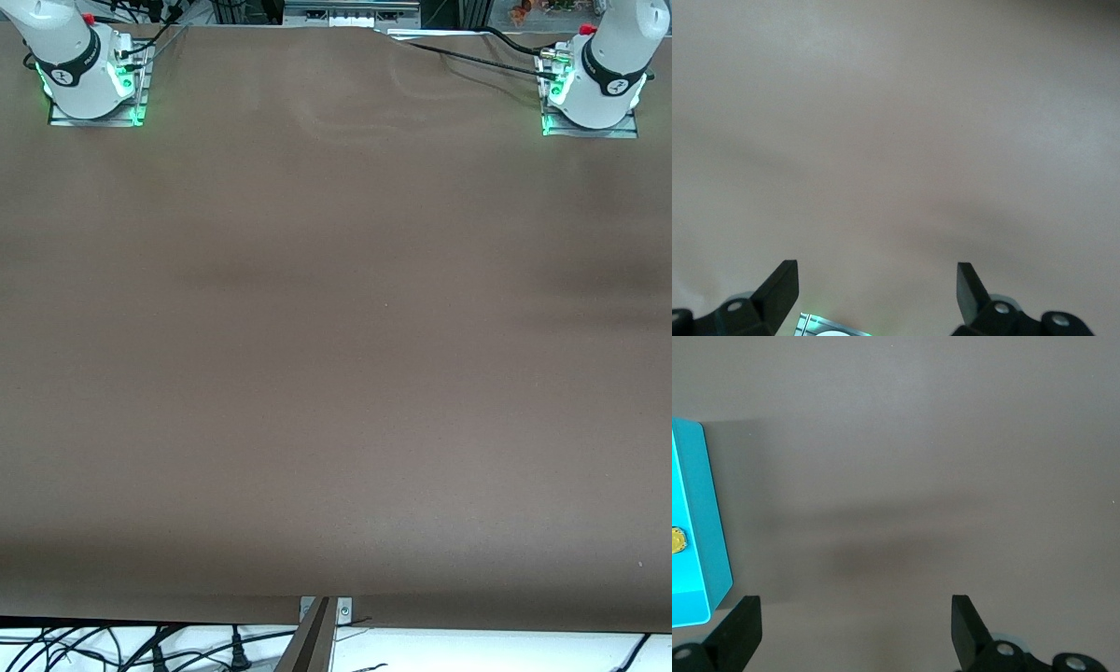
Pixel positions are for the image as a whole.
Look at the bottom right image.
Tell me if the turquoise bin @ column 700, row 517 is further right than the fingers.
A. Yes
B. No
B

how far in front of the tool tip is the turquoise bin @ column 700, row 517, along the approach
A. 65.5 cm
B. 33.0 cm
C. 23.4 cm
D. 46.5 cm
B

